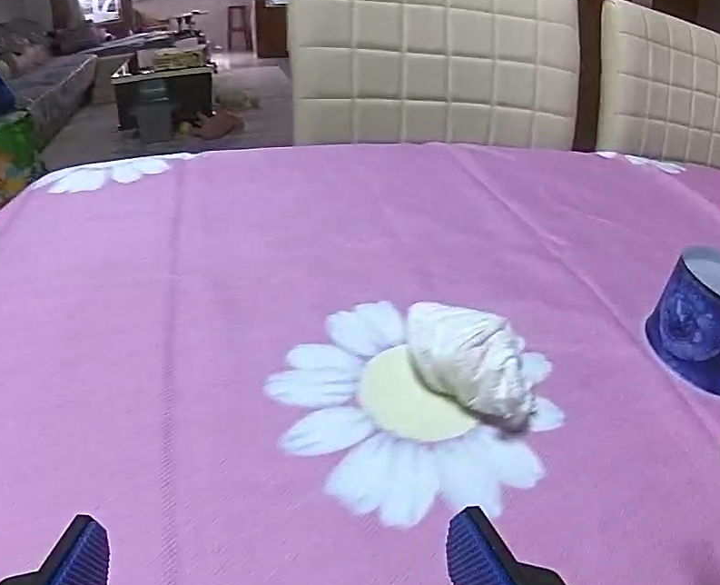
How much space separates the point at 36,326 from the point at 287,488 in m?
0.177

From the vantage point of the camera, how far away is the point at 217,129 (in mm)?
3060

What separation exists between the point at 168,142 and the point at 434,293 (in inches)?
117.54

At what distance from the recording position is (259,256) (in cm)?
34.1

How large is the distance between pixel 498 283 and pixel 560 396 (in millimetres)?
97

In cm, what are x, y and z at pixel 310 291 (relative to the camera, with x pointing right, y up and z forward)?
(-2.8, 0.1, 31.1)

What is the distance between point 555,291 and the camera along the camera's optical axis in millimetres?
330

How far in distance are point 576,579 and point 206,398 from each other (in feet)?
0.553

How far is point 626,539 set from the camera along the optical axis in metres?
0.184

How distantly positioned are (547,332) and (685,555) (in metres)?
0.143

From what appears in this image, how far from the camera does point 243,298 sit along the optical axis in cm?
30.1

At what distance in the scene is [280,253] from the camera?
345mm

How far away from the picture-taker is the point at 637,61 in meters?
0.736

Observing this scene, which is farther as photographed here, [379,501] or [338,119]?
[338,119]

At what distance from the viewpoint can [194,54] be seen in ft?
9.754

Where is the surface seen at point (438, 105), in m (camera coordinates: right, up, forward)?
(0.108, 0.247, 0.706)

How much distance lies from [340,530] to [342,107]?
58.8cm

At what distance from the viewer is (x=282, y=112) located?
11.370 ft

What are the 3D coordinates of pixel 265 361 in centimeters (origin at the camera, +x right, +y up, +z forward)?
(-4.4, -3.2, 25.7)

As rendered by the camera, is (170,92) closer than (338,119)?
No

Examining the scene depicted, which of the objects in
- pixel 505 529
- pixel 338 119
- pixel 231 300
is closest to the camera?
pixel 505 529

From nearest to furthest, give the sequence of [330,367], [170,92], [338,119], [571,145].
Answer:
[330,367] < [338,119] < [571,145] < [170,92]
